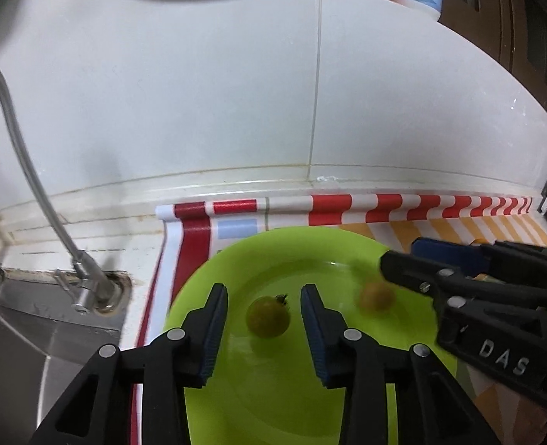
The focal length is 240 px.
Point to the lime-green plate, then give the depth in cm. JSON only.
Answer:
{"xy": [267, 412], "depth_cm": 11.4}

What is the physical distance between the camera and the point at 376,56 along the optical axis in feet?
0.537

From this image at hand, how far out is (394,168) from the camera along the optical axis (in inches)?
9.77

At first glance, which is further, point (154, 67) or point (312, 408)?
point (154, 67)

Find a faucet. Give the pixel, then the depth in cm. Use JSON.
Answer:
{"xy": [85, 288], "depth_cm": 15.3}

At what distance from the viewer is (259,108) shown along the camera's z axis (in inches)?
7.54

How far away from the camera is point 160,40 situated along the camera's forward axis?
0.442 feet

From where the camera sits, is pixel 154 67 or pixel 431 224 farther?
pixel 431 224

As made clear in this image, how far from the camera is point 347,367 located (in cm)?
6.5

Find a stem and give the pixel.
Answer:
(281, 299)

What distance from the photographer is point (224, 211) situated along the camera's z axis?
22.4 centimetres

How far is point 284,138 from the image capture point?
0.702ft

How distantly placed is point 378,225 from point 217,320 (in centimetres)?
22.7

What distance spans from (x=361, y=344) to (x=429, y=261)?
0.062 metres

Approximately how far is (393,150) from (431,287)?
0.626 feet

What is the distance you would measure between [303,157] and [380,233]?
121 mm

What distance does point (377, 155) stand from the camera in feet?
0.772

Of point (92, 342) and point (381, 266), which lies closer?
point (381, 266)

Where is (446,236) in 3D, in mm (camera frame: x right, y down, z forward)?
(226, 16, 250)

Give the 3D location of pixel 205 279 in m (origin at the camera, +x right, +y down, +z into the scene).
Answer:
(-0.053, 0.044, 0.176)
